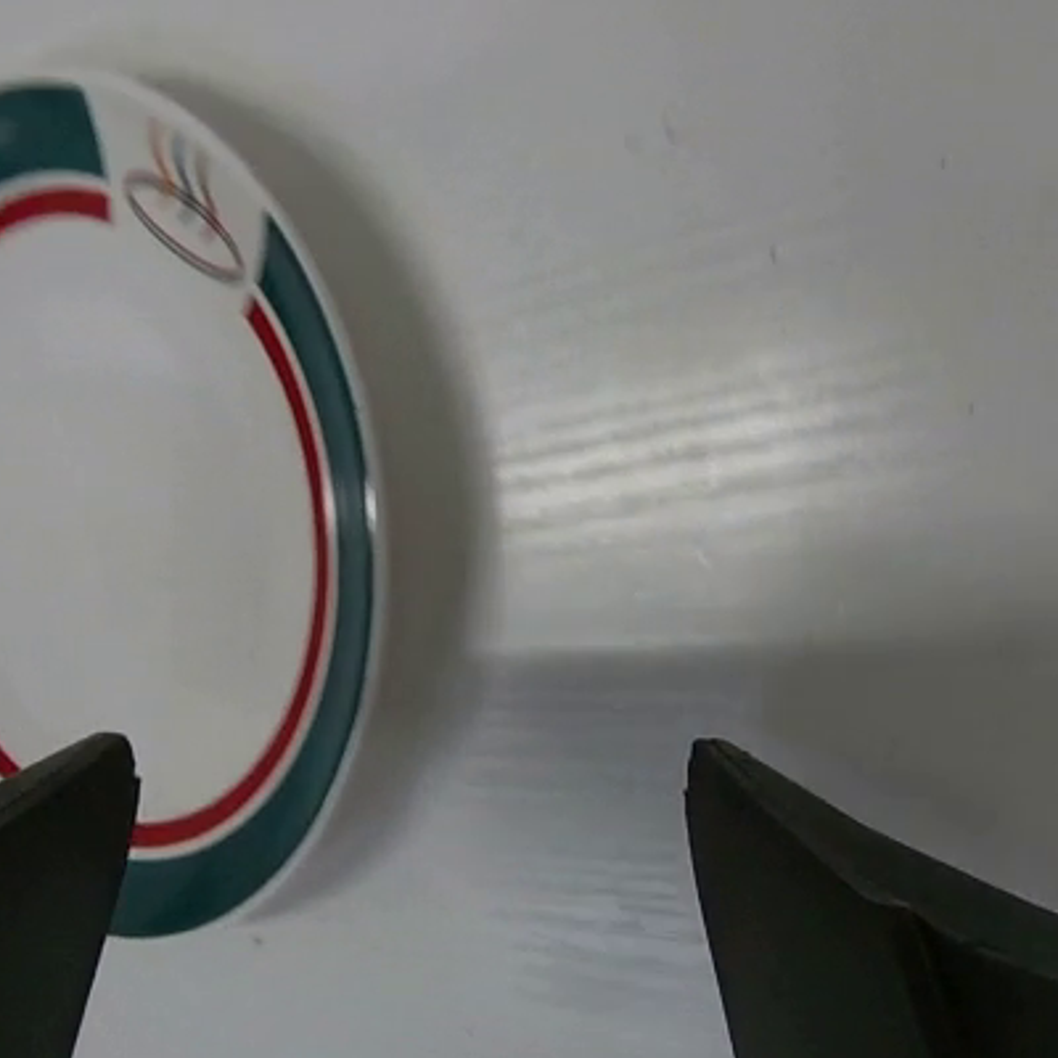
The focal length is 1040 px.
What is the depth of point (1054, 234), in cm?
12.6
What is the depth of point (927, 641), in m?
0.141
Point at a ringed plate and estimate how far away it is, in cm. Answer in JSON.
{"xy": [96, 503], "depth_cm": 22.4}
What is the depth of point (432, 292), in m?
0.175
